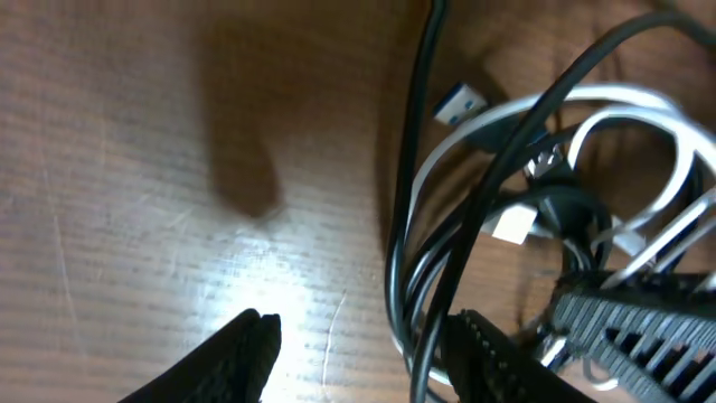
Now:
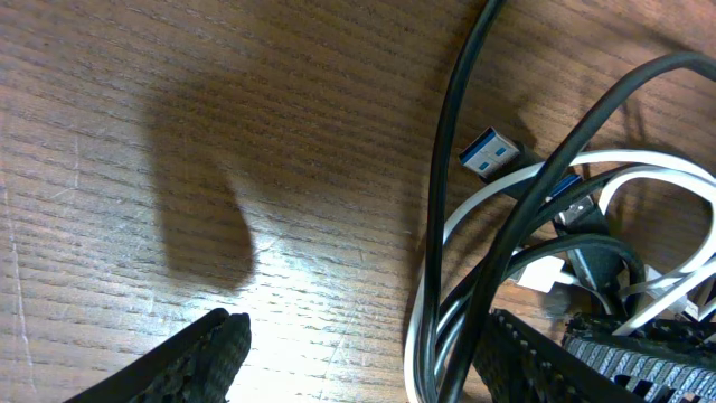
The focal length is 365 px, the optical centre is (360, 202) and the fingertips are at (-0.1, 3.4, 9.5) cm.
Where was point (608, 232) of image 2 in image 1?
[576, 182]
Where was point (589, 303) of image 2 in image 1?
[561, 255]
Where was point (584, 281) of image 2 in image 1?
[555, 232]
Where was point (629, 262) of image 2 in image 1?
[596, 213]
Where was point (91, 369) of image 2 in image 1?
[126, 325]
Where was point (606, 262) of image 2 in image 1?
[575, 213]
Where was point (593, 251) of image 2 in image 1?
[561, 201]
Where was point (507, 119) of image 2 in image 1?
[474, 68]
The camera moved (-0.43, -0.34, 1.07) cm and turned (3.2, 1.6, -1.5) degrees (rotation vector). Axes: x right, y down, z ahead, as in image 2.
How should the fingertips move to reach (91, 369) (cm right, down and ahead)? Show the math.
In image 1: (126, 325)
Lens distortion: small
Corrected for the turn = (126, 325) rotated by (-3.2, -1.6, 1.5) degrees = (103, 344)
Shift in y = 344 - 369 = -25 px
Pixels from centre = 344 - 202 = 142 px
Depth = (focal length * move down - pixels from centre * move ahead) / shift = (365 * (-0.34) - 142 * 1.07) / (-25) = (-124.1 - 151.94) / (-25) = -276.04 / (-25) = 11.0 cm
Right of the camera = (x - centre x) * depth / focal length = (91 - 360) * 11.0 / 365 = -8.1 cm
Down from the camera = (y - centre y) * depth / focal length = (369 - 202) * 11.0 / 365 = 5.0 cm
Offset = (right, down, depth) - fingertips = (-8.1, 5.0, 11.0) - (-0.1, 3.4, 9.5) = (-8.0, 1.6, 1.5) cm
Between the fingers? no
